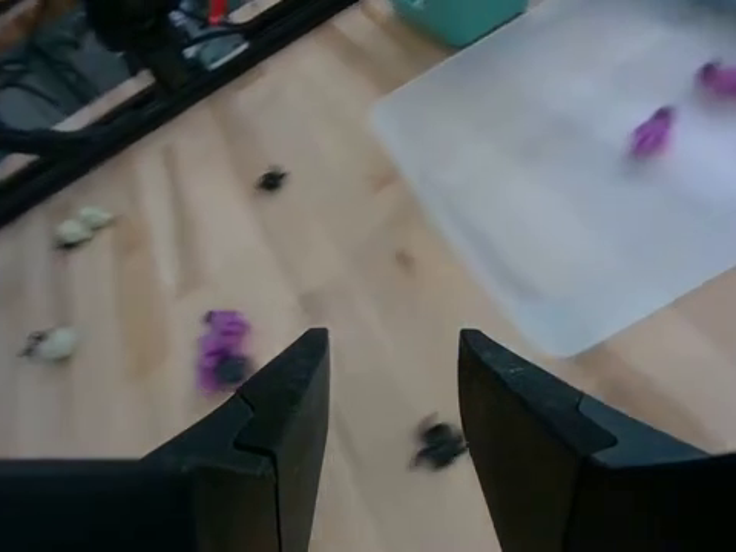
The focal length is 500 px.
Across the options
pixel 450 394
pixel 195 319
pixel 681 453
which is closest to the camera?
pixel 681 453

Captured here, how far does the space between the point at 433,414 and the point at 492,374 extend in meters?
0.18

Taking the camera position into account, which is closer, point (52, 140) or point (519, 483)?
point (519, 483)

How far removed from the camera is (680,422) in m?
0.21

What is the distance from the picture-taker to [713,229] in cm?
25.7

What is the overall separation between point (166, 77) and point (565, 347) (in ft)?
1.65

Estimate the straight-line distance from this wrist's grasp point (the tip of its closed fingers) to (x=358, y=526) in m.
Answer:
0.16

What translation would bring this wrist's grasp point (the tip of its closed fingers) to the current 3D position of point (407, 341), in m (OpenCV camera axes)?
(0.015, 0.018, 0.175)

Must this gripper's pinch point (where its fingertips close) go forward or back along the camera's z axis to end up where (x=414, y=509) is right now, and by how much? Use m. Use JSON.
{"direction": "forward", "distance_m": 0.122}

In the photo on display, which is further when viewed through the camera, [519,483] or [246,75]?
[246,75]

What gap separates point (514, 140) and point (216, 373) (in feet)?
0.82

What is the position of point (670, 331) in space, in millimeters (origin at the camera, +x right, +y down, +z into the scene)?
(142, 26, 236)

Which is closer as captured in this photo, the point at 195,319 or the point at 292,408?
the point at 292,408

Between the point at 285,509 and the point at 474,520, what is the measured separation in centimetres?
18.3

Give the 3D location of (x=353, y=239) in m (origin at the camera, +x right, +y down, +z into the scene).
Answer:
(-0.010, -0.025, 0.346)

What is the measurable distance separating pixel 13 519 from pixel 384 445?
0.23 meters

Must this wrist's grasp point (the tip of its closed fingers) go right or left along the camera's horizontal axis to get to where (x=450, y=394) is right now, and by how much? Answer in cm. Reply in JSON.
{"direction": "right", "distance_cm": 3.4}

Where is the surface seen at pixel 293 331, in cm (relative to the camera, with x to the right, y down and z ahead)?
(-4.8, 3.6, 31.8)

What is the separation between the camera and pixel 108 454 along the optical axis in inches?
12.36

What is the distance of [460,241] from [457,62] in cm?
19.7

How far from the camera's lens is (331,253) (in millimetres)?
346

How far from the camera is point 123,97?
0.62 metres

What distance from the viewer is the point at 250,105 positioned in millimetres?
514

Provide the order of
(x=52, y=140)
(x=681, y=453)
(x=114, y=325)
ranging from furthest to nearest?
(x=52, y=140) > (x=114, y=325) > (x=681, y=453)

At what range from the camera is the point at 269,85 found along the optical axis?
52.5cm

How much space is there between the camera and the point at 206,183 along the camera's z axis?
18.03 inches

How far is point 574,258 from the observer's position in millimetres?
276
